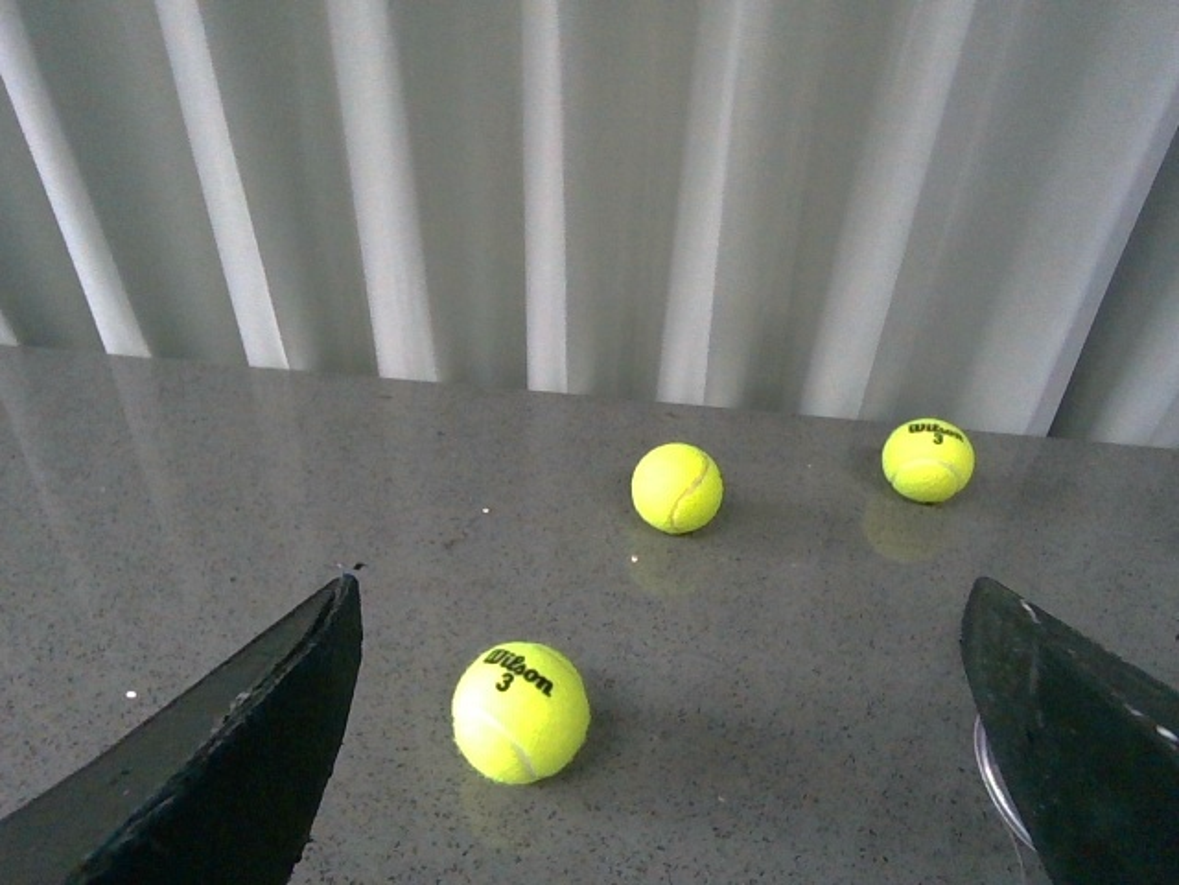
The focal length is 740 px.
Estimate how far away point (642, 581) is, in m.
0.507
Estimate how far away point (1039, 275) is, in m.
0.632
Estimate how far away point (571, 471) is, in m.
0.624
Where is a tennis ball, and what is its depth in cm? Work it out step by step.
Location: (522, 705)
Opposite edges: (520, 642), (520, 782)
Size in the image = 782 - 642 = 140 px
Actual size ≈ 6.6 cm
Distance from the camera = focal length * actual size / size in the image = 740 * 6.6 / 140 = 34.9 cm
